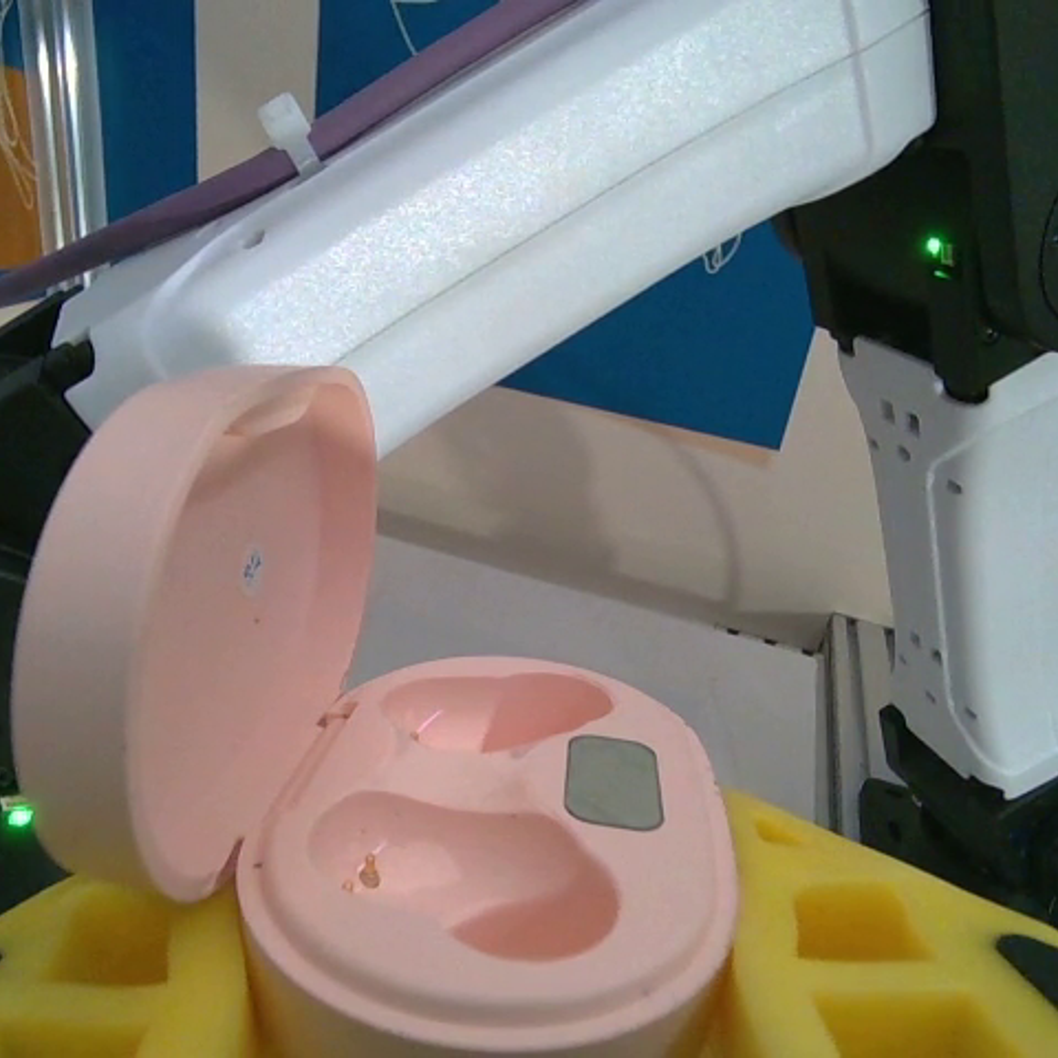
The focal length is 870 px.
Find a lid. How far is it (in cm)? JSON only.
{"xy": [203, 556], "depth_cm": 7.0}
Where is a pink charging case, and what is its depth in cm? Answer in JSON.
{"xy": [472, 849], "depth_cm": 7.1}
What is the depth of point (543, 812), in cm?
7.1
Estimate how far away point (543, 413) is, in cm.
73.1
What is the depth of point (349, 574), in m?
0.100
